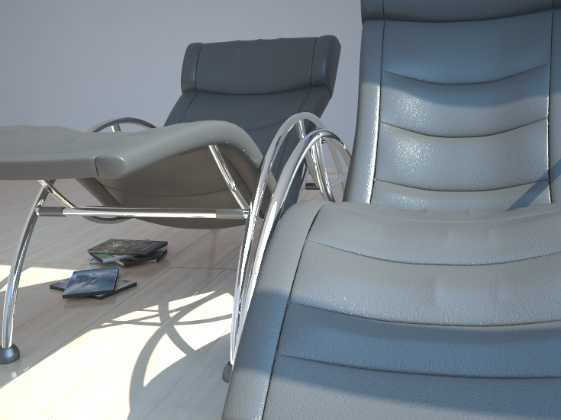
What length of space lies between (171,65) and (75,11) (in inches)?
34.4

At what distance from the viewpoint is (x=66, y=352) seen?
2.16 meters

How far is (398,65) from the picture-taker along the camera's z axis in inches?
89.7

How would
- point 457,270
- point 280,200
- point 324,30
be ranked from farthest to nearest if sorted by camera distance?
1. point 324,30
2. point 280,200
3. point 457,270

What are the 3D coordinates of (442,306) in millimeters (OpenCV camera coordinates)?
(285, 169, 1176)

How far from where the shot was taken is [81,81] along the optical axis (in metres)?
5.50

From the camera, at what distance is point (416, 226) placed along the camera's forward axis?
1409 millimetres

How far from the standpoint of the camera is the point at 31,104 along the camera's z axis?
569cm

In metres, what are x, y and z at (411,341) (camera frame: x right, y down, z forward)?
(0.22, 0.22, 1.11)

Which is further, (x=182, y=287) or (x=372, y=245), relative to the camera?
(x=182, y=287)

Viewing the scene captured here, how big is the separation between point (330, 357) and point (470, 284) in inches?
11.8

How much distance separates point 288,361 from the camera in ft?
3.63

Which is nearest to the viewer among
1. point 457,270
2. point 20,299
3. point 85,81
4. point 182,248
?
point 457,270

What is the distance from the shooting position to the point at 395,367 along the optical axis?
1076mm

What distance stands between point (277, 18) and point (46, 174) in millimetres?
3675

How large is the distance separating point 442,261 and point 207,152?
991 mm

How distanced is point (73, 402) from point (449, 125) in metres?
1.40

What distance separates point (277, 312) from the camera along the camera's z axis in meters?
1.19

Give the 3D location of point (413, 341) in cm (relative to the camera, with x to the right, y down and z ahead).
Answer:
(22, 22, 110)

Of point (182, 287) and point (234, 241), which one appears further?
point (234, 241)

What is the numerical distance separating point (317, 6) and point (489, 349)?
13.5 feet

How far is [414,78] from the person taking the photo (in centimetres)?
226

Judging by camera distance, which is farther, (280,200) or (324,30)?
(324,30)
